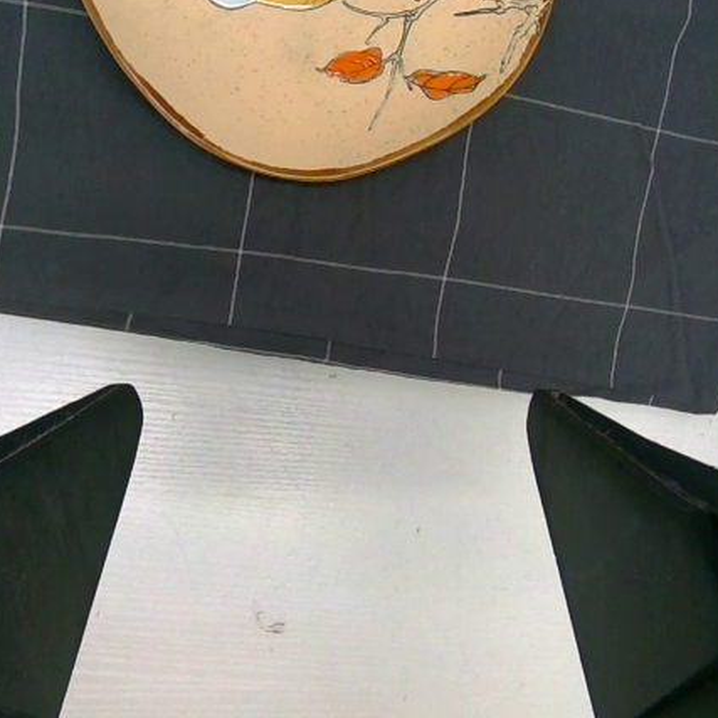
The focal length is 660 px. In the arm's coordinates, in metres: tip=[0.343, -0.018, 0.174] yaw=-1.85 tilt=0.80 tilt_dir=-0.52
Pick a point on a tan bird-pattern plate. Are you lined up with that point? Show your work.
Tan bird-pattern plate: at (315, 29)
Spot straight below the gripper: (268, 327)
Offset right in the picture ≈ 0.020 m
Offset up in the picture ≈ 0.126 m
Picture right, in the arm's axes = (cos(yaw), sin(yaw)) = (cos(-1.85), sin(-1.85)) = (-0.276, -0.961)
Picture up, in the arm's axes = (-sin(yaw), cos(yaw)) = (0.961, -0.276)
Move = offset right × picture right + offset up × picture up = 0.020 × (-0.276, -0.961) + 0.126 × (0.961, -0.276) = (0.116, -0.054) m
Target = tip + move = (0.343, -0.018) + (0.116, -0.054) = (0.459, -0.072) m
Length of the move = √(0.116² + (-0.054)²) = 0.128 m
Lined up (within 0.02 m)? 0.128 ≥ 0.02, so no
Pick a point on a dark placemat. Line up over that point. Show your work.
Dark placemat: at (582, 231)
Spot straight below the gripper: (268, 327)
Offset right in the picture ≈ 0.153 m
Offset up in the picture ≈ 0.044 m
Picture right, in the arm's axes = (cos(yaw), sin(yaw)) = (cos(-1.85), sin(-1.85)) = (-0.276, -0.961)
Picture up, in the arm's axes = (-sin(yaw), cos(yaw)) = (0.961, -0.276)
Move = offset right × picture right + offset up × picture up = 0.153 × (-0.276, -0.961) + 0.044 × (0.961, -0.276) = (0.000, -0.159) m
Target = tip + move = (0.343, -0.018) + (0.000, -0.159) = (0.343, -0.177) m
Length of the move = √(0.000² + (-0.159)²) = 0.159 m
Lined up before the move (within 0.02 m)? 0.159 ≥ 0.02, so no
